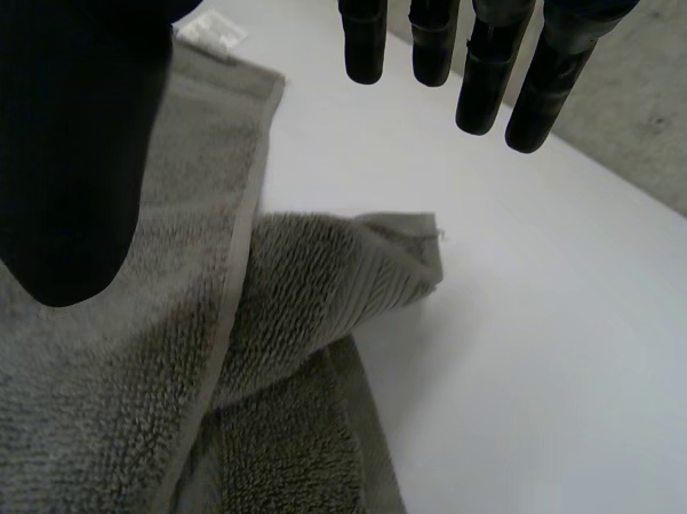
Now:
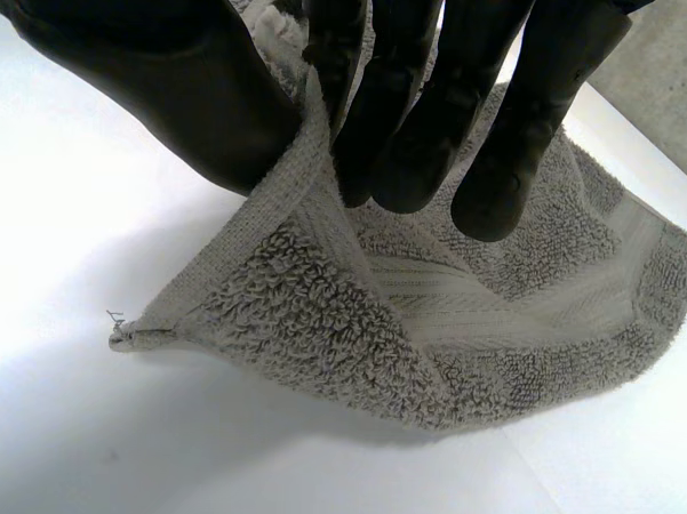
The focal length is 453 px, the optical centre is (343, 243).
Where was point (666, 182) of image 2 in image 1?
[589, 181]
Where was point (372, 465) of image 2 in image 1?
out of view
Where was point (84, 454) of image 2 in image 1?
out of view
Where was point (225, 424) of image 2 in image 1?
out of view
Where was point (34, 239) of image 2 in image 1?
out of view
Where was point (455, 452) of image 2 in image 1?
out of view
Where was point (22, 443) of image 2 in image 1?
out of view
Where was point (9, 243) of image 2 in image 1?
out of view
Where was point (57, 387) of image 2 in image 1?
out of view
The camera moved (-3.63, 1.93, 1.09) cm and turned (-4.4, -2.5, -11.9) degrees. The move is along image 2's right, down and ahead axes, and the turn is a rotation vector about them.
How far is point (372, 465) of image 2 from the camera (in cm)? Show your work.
Same point in image 1: out of view, so can't triangulate
Estimated depth ~ 14.5 cm
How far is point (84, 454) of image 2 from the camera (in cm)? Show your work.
Same point in image 1: out of view, so can't triangulate
Estimated depth ~ 11.6 cm
